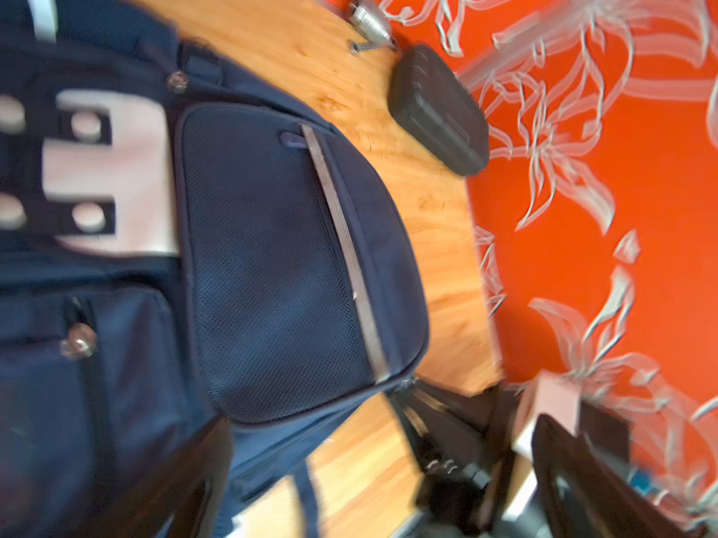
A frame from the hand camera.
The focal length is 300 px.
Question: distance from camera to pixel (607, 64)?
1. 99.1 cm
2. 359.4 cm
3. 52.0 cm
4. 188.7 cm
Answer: 3

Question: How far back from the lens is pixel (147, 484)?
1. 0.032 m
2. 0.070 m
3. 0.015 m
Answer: 2

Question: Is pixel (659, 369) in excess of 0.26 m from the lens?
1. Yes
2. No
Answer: 1

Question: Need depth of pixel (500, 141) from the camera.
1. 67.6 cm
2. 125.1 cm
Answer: 1

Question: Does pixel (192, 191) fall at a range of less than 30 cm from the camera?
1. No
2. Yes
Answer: 2

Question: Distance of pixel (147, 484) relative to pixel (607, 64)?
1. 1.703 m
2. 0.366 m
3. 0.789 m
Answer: 3

